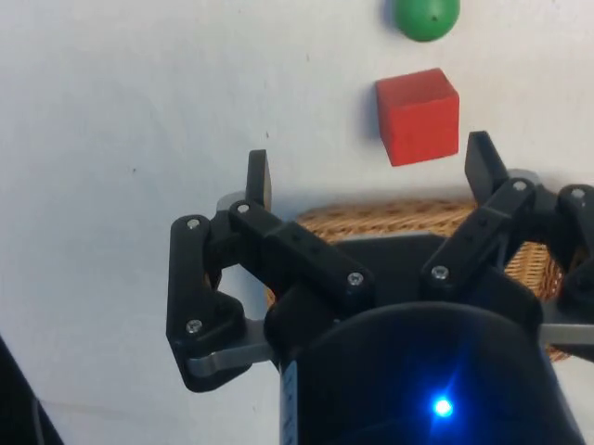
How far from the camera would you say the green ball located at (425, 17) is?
14.3 inches
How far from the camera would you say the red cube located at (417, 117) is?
15.7 inches
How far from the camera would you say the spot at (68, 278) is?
20.9 inches
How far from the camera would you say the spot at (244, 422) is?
27.3 inches
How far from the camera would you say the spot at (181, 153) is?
18.0 inches
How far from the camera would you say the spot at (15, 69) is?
16.0 inches
